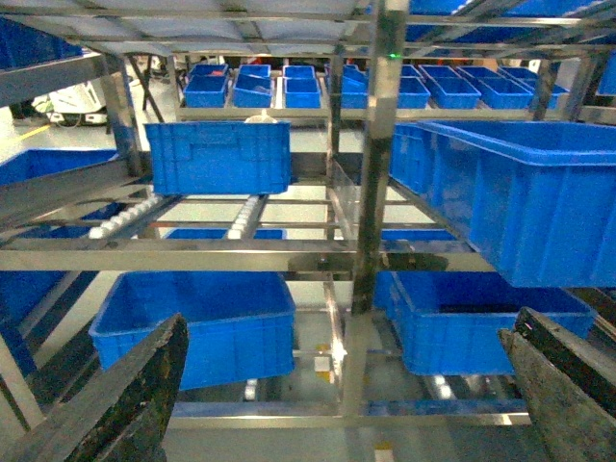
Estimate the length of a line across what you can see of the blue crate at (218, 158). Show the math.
Real size ≈ 16.0 cm
Edges: (218, 121), (218, 193)
Size in pixels = 193 - 121 = 72 px
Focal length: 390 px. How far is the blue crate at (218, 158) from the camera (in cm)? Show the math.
Depth = focal length × real size / size in pixels = 390 × 16.0 / 72 = 86.7 cm
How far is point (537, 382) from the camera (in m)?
0.09
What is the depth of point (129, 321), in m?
1.01
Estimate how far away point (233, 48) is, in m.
1.01
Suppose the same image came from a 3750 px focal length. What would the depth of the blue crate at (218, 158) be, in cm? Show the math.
Depth = focal length × real size / size in pixels = 3750 × 16.0 / 72 = 833.3 cm
